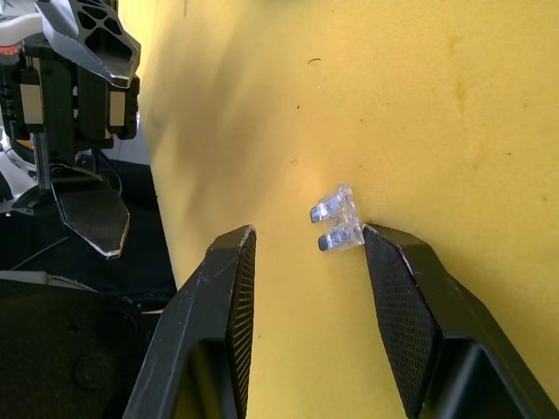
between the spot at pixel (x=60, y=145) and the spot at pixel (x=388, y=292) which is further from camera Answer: The spot at pixel (x=60, y=145).
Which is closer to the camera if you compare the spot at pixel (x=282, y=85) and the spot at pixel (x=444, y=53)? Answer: The spot at pixel (x=444, y=53).
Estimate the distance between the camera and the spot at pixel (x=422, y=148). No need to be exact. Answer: Around 87 mm.
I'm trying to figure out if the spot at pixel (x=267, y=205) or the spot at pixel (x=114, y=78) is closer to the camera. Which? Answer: The spot at pixel (x=114, y=78).
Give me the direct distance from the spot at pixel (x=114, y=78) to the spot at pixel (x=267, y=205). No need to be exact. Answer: Around 70 mm.
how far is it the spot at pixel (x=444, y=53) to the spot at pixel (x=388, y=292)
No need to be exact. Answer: Around 59 mm.
